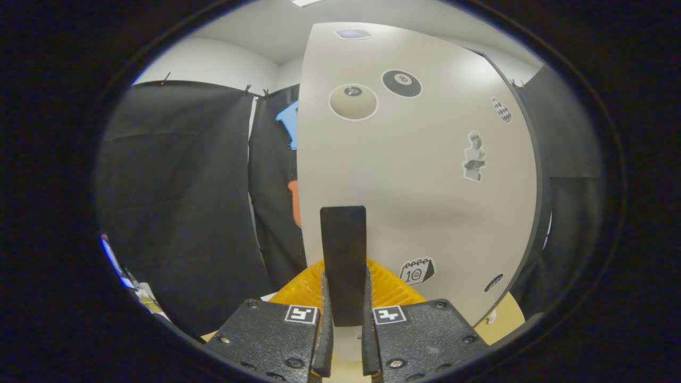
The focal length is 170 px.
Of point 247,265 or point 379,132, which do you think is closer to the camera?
point 379,132

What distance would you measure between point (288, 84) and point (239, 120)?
3.622 feet

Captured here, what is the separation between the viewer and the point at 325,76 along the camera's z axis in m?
0.155

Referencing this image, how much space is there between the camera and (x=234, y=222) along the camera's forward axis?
80.1cm

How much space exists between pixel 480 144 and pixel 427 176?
10.4 centimetres

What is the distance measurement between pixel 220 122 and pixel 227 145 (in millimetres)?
178

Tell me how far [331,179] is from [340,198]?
2.3 centimetres

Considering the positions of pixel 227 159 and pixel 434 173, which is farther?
pixel 227 159

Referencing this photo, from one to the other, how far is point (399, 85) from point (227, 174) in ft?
3.088

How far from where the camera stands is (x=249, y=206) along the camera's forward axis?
89.4cm

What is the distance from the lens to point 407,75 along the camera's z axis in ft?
0.518

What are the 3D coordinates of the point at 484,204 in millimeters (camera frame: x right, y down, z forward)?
(178, 8, 172)

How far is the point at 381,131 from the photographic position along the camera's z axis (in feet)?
0.539

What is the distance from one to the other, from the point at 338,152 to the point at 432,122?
0.387 feet

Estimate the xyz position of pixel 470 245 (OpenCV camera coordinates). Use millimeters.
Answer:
(158, 69, 174)

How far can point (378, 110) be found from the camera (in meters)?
0.162

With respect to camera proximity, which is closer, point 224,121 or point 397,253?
point 397,253

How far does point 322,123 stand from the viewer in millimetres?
161

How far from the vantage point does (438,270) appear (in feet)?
0.571

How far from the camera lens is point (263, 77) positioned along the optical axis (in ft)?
4.527

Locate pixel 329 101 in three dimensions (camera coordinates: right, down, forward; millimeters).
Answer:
(-17, -119, 159)
